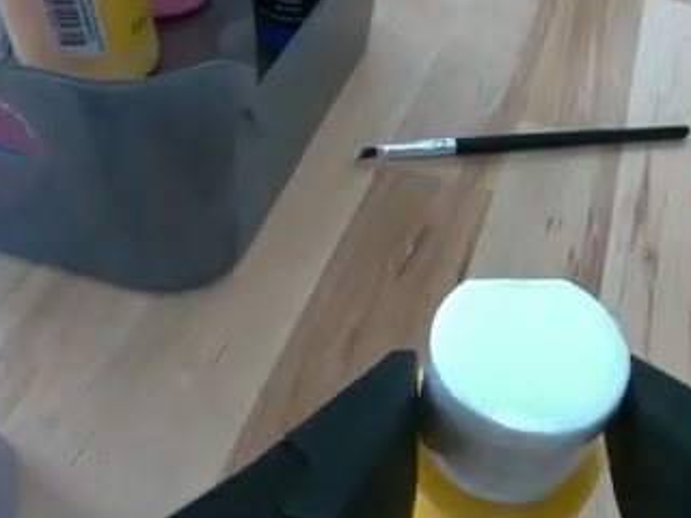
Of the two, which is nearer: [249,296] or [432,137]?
[249,296]

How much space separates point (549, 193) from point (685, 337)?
0.244 feet

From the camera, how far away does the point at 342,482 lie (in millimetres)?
66

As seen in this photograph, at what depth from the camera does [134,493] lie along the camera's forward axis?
18.0cm

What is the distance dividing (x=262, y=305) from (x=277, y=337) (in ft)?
0.043

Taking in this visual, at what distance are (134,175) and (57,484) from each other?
7.9 centimetres

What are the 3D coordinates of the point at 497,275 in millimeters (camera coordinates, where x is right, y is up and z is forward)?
(51, -5, 230)

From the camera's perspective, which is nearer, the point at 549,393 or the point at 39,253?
the point at 549,393

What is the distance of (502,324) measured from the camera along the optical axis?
0.096m

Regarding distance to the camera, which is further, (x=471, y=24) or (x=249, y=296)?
(x=471, y=24)

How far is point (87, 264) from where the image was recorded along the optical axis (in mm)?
220

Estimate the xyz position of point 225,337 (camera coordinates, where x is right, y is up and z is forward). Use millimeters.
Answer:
(-34, -23, 212)

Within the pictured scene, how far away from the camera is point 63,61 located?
0.264 meters

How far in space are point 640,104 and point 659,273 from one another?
10.2 centimetres

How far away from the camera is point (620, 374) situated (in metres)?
0.087

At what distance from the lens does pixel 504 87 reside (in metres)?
0.303

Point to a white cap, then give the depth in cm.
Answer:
(504, 452), 9.2 cm

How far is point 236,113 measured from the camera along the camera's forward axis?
0.597 feet
